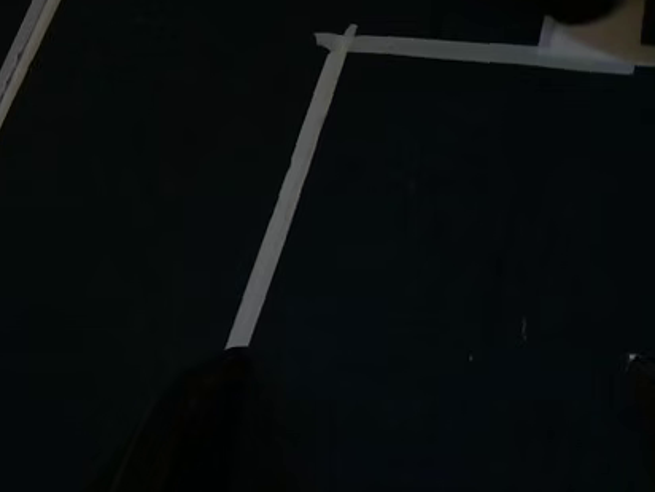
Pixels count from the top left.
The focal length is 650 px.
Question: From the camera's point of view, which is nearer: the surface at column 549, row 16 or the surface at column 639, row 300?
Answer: the surface at column 639, row 300

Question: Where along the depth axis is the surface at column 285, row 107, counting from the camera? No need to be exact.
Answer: 0.94 metres

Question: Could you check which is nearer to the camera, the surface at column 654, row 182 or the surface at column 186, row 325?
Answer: the surface at column 654, row 182

